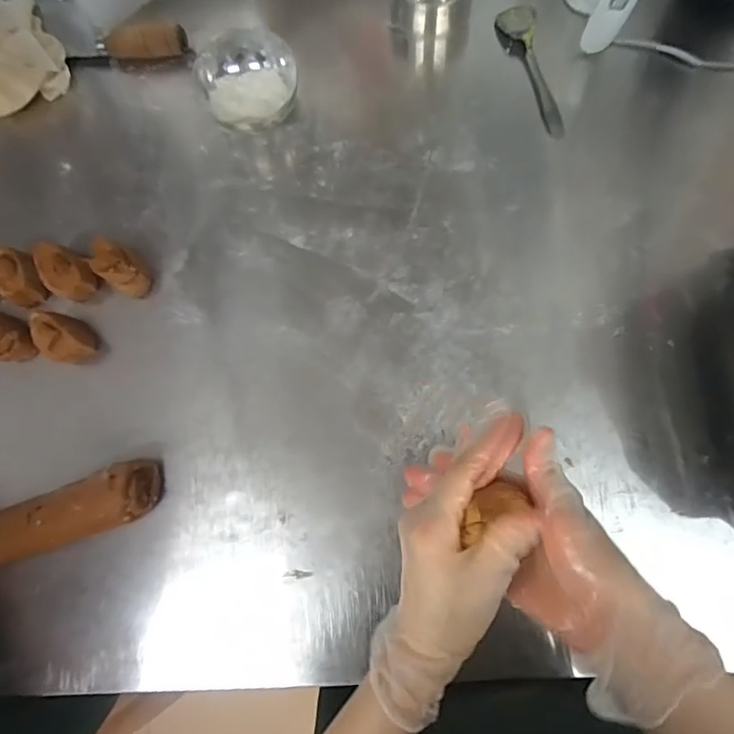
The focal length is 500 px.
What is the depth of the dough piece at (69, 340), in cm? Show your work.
Edges: (29, 330), (101, 348)
Actual size across the view ≈ 8.0 cm
Size in pixels = √((101 − 29)² + (348 − 330)²) = 74 px
Depth = focal length × actual size ÷ size in pixels = 500 × 8.0 ÷ 74 = 54.1 cm
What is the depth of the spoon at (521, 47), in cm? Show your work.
Edges: (520, 5), (553, 138)
Actual size across the view ≈ 15.3 cm
Size in pixels = √((553 − 520)² + (138 − 5)²) = 137 px
Depth = focal length × actual size ÷ size in pixels = 500 × 15.3 ÷ 137 = 55.8 cm
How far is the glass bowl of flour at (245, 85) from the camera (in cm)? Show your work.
Edges: (194, 69), (297, 69)
Actual size across the view ≈ 11.4 cm
Size in pixels = 297 − 194 = 103 px
Depth = focal length × actual size ÷ size in pixels = 500 × 11.4 ÷ 103 = 55.3 cm
